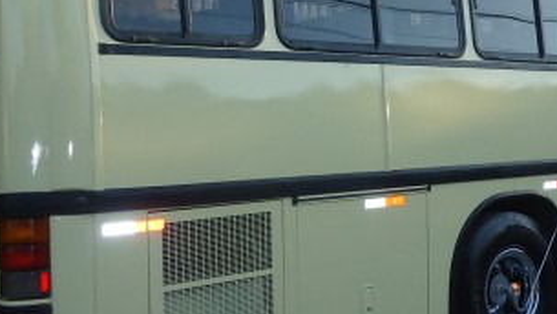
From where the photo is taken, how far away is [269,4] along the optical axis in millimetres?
4609

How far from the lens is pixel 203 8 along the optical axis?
438 cm

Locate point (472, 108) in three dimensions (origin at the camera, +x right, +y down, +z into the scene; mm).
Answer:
(1262, -315, 5481)

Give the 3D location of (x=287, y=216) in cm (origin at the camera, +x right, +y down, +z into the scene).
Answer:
(5, 31, 457)

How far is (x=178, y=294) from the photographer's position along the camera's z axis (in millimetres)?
4235

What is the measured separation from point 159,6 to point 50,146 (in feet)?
2.84

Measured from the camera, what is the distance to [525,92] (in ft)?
19.1

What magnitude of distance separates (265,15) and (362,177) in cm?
107

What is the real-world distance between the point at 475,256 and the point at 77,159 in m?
2.69

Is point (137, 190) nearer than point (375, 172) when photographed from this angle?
Yes

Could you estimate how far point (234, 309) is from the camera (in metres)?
4.40

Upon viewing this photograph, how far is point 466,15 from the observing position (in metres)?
5.57

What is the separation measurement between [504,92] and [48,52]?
10.1 feet

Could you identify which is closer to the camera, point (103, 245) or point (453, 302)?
point (103, 245)

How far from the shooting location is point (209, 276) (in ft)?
14.2

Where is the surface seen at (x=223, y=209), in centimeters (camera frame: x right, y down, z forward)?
(-27, 26, 436)

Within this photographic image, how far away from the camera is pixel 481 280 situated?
5.51 metres

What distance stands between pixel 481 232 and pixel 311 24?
1862 mm

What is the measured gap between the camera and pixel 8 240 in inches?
157

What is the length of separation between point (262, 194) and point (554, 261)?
267 centimetres

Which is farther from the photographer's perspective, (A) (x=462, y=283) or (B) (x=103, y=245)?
(A) (x=462, y=283)
